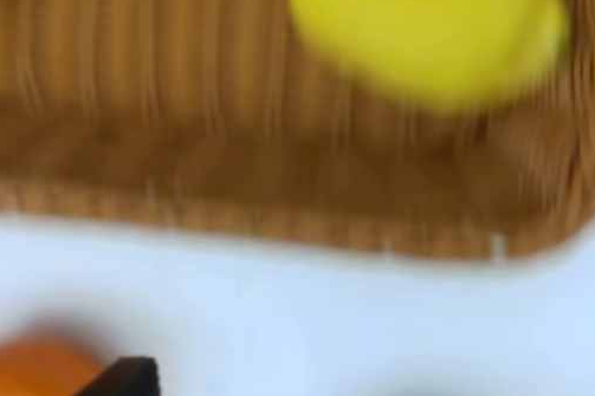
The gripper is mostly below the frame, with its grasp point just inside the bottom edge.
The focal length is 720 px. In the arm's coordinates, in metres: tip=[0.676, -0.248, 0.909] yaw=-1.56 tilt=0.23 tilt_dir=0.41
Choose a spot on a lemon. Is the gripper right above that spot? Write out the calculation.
Lemon: pixel (442, 11)
Where the gripper would land: (387, 228)
Error right in the picture ~ 0.017 m
Error up in the picture ~ 0.070 m
Picture right, in the arm's axes = (cos(yaw), sin(yaw)) = (cos(-1.56), sin(-1.56)) = (0.011, -1.000)
Picture up, in the arm's axes = (-sin(yaw), cos(yaw)) = (1.000, 0.011)
Move = error right * picture right + error up * picture up = 0.017 * (0.011, -1.000) + 0.070 * (1.000, 0.011) = (0.070, -0.016) m
New position = tip + move = (0.676, -0.248) + (0.070, -0.016) = (0.746, -0.264) m
Distance to move = sqrt(0.070**2 + (-0.016)**2) = 0.072 m
Lined up (within 0.02 m)? 0.072 >= 0.02, so no
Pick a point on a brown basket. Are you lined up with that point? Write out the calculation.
Brown basket: pixel (153, 91)
Where the gripper would land: (387, 228)
Error right in the picture ~ -0.098 m
Error up in the picture ~ 0.042 m
Picture right, in the arm's axes = (cos(yaw), sin(yaw)) = (cos(-1.56), sin(-1.56)) = (0.011, -1.000)
Picture up, in the arm's axes = (-sin(yaw), cos(yaw)) = (1.000, 0.011)
Move = error right * picture right + error up * picture up = -0.098 * (0.011, -1.000) + 0.042 * (1.000, 0.011) = (0.041, 0.098) m
New position = tip + move = (0.676, -0.248) + (0.041, 0.098) = (0.717, -0.150) m
Distance to move = sqrt(0.041**2 + 0.098**2) = 0.106 m
Lined up (within 0.02 m)? 0.106 >= 0.02, so no
